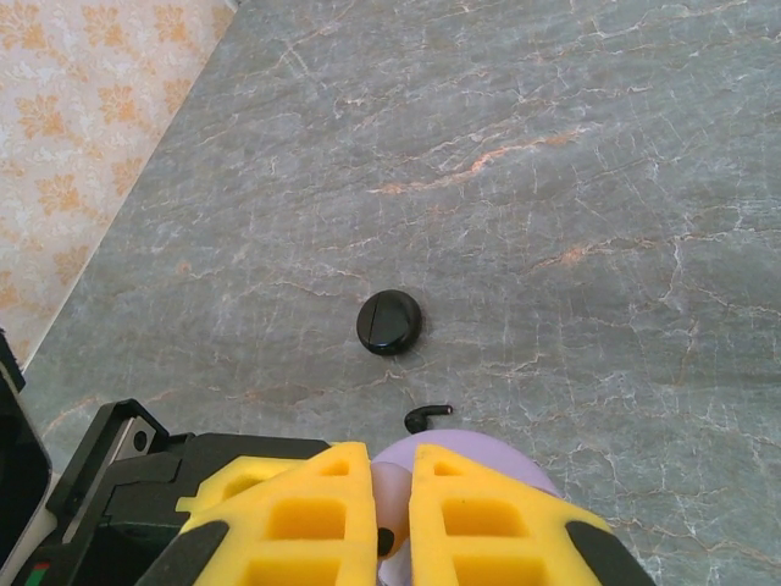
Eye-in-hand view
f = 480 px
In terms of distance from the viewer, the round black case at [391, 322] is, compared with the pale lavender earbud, farther.
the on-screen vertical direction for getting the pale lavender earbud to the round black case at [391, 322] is up
